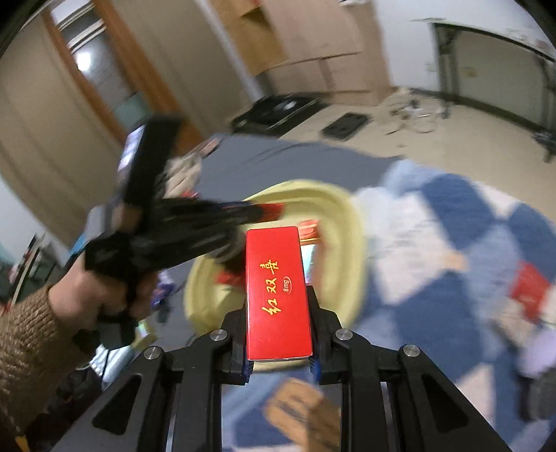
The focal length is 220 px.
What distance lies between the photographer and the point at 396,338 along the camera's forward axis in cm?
21.2

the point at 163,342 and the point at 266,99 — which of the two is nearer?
the point at 163,342

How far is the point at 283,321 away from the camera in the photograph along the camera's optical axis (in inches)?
3.07

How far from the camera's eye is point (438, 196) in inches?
11.65

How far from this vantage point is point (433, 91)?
51.11 inches

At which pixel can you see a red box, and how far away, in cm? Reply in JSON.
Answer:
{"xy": [277, 296], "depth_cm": 8.4}

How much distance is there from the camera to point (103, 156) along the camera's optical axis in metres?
1.391

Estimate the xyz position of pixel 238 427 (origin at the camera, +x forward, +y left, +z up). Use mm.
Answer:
(208, 53, -269)

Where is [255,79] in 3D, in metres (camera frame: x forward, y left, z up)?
(2.014, 0.223, 1.550)

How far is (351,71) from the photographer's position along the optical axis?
1.394 metres

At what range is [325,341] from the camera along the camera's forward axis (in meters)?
0.075

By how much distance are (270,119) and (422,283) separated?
5.897 ft

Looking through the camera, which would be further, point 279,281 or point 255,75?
point 255,75

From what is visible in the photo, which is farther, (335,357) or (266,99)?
(266,99)

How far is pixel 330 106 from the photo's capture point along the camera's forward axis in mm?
1802

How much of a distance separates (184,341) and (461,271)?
0.445 m

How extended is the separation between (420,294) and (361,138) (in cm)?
135.9

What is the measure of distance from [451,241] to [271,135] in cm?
162.0
